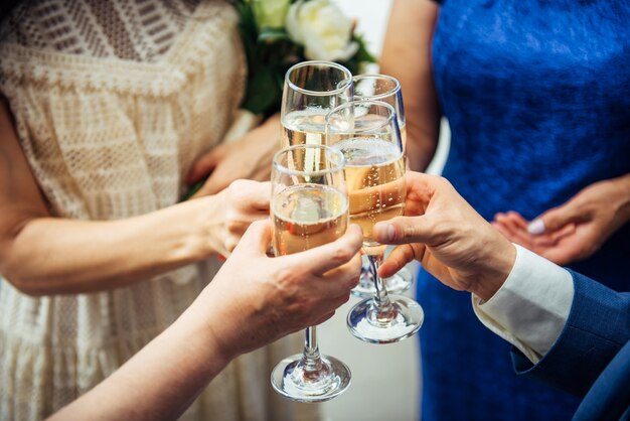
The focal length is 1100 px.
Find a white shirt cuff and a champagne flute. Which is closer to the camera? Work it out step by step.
White shirt cuff: pixel (529, 304), depth ≈ 92.8 cm
Champagne flute: pixel (299, 232), depth ≈ 83.4 cm
Depths: 83.4 < 92.8
Closer to the camera: champagne flute
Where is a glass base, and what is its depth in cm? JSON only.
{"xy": [310, 380], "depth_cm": 92.9}
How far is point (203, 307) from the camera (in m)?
0.857
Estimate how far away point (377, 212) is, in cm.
88.4
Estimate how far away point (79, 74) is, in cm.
109.9
